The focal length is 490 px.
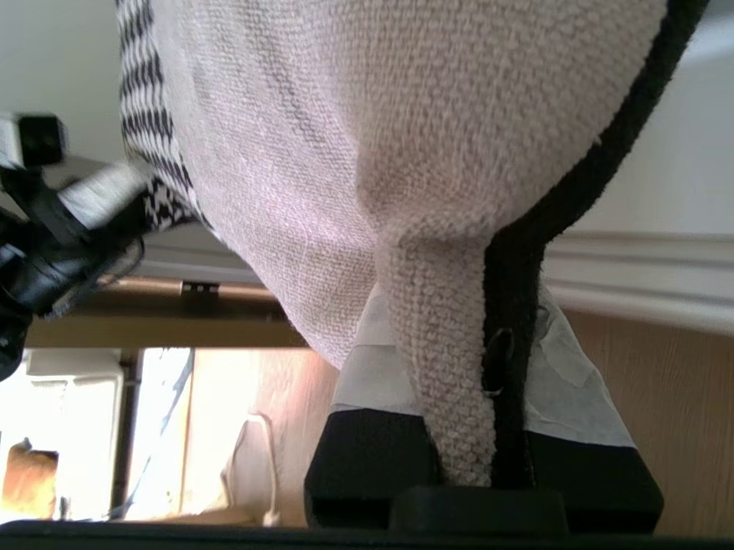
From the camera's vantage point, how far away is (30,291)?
44.9cm

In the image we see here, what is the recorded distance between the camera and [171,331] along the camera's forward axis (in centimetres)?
71.1

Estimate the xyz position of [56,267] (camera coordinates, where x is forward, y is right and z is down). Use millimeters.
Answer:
(438, -258, -6)

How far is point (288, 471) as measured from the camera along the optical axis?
1.435 m

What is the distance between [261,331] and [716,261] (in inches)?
23.73

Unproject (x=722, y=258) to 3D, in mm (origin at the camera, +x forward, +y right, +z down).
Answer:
(444, 339, -16)

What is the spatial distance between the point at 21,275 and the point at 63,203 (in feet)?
0.266

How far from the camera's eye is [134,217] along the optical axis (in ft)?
1.422

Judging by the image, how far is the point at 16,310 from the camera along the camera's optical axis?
1.519ft

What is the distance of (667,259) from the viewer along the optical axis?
0.488 meters

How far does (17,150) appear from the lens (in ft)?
1.422

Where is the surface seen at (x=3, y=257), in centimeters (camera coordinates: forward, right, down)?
(44.3, -30.3, -1.4)

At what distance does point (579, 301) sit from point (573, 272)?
37mm

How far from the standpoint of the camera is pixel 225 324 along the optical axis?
0.763 metres

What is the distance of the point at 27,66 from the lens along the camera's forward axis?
0.487m

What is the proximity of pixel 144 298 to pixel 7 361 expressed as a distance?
28.0 cm
